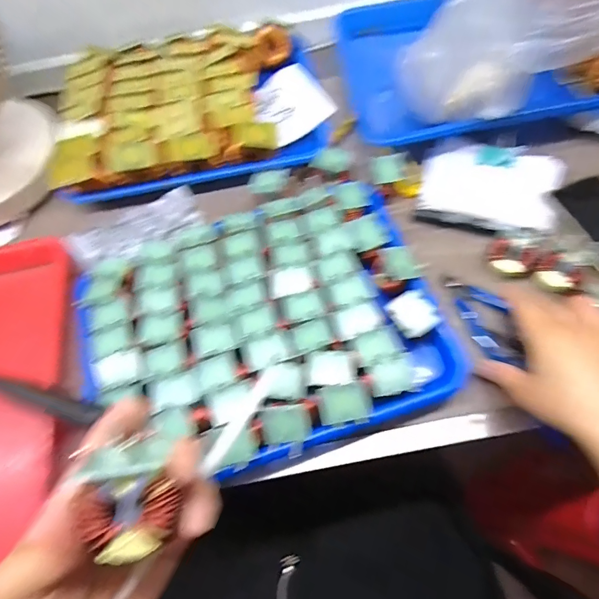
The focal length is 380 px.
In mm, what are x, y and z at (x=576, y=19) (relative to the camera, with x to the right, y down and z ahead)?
(224, -227, 311)

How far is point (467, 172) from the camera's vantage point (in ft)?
1.453

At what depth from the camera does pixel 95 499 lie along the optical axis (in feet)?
0.496

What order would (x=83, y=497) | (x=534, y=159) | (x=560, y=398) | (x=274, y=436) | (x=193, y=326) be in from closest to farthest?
(x=83, y=497) → (x=560, y=398) → (x=274, y=436) → (x=193, y=326) → (x=534, y=159)

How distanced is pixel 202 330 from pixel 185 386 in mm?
51

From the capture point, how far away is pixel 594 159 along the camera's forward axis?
427 mm

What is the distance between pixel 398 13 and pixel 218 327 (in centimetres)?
47.7

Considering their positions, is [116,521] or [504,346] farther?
[504,346]

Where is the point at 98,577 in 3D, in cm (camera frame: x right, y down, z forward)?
(-9.2, 12.7, 17.6)

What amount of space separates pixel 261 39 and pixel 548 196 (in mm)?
420

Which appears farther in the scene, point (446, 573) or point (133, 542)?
point (446, 573)

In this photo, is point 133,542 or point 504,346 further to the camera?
point 504,346

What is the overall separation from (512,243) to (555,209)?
7.6 cm

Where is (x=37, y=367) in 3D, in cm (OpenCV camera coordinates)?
(-30.8, 8.0, 45.2)

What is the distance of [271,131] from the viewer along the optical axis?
430mm

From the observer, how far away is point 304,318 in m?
0.348

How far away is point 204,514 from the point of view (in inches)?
6.62

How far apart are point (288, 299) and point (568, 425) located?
232 mm

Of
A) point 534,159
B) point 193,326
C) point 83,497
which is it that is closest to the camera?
point 83,497

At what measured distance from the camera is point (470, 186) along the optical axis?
1.430ft

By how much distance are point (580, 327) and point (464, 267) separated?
136 mm

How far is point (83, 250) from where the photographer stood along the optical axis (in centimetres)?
38.9

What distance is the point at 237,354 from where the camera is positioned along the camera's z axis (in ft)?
1.118
